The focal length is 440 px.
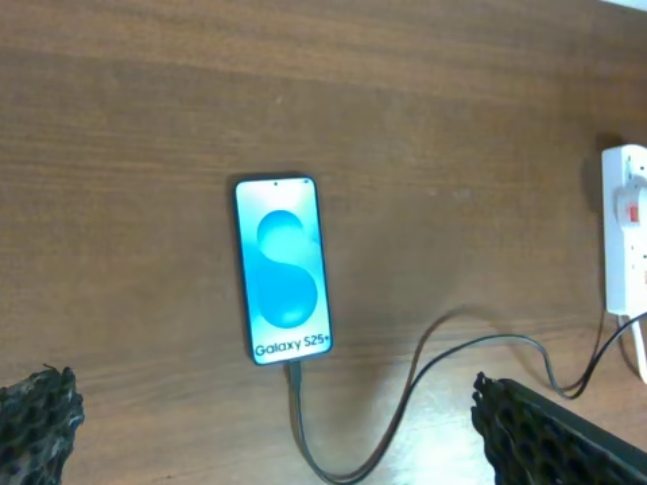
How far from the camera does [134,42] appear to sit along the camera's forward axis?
34.0 cm

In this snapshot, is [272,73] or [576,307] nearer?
[272,73]

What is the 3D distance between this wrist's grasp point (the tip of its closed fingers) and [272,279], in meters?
0.28

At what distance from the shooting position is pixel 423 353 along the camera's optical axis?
451 mm

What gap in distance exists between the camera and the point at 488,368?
48.7 cm

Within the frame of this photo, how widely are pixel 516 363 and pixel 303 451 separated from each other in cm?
26.4

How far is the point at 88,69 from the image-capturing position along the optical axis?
12.80 inches

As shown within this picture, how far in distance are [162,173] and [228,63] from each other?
113 millimetres

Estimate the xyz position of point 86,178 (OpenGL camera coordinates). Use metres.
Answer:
(-0.182, 0.049, -0.322)

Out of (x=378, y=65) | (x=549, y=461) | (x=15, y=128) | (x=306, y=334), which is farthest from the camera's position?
(x=378, y=65)

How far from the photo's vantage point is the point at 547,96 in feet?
1.78

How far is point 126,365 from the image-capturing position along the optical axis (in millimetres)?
330

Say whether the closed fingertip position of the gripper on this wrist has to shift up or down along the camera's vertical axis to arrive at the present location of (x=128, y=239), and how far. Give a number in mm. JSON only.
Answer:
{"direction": "up", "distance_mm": 37}

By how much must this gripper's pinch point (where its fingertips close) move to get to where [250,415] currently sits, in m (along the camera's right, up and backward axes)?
(-0.055, -0.115, -0.277)

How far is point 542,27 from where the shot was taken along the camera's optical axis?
0.54 m

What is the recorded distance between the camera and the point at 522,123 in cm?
52.2

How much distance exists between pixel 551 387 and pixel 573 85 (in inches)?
14.39

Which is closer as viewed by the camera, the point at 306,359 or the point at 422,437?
the point at 306,359

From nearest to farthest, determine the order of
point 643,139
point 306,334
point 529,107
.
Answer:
point 306,334 < point 529,107 < point 643,139

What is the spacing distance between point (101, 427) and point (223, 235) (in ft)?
0.58

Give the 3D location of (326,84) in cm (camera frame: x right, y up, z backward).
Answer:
(0.2, 14.9, -41.4)

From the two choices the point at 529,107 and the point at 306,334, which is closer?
the point at 306,334

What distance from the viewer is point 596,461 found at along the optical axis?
6.8cm

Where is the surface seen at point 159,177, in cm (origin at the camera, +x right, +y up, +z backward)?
(-13.3, 5.3, -34.6)

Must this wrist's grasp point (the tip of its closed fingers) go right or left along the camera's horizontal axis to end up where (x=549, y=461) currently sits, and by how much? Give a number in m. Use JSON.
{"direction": "right", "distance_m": 0.049}

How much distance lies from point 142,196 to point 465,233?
1.076ft

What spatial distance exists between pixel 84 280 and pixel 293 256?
169 millimetres
